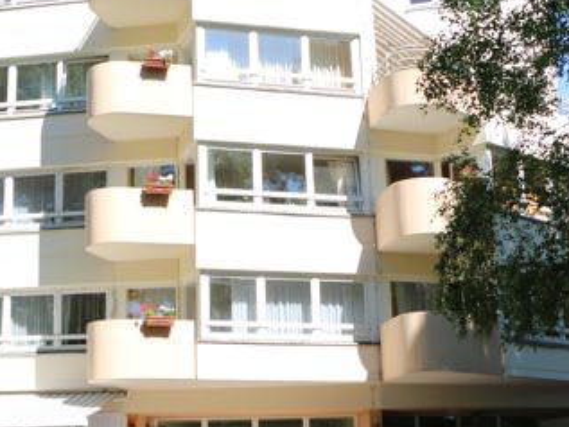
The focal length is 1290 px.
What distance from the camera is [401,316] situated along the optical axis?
87.6 feet

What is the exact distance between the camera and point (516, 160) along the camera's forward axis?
68.5 feet

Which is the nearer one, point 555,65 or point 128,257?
point 555,65

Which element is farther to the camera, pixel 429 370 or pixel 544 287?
pixel 429 370

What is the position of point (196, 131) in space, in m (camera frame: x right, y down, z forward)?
(-1.86, -1.73, 27.32)

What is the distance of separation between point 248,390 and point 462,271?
7770mm

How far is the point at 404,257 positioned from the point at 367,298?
1228 millimetres

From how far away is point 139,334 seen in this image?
25918 mm

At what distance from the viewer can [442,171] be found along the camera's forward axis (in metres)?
29.4

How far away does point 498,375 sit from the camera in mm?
27584

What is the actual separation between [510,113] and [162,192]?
876 cm

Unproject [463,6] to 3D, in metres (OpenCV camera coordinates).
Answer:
(2.66, -3.10, 19.70)

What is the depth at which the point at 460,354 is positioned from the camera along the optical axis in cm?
2676

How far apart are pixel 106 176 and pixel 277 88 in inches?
169

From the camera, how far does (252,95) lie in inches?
1099

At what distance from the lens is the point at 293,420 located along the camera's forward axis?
1115 inches

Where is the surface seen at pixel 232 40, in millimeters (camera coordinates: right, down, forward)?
(-1141, -3809, 28430)

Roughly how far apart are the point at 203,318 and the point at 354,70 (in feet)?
22.0

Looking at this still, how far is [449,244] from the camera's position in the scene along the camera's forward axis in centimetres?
2167

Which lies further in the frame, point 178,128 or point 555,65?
point 178,128

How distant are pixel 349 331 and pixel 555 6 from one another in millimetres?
11496
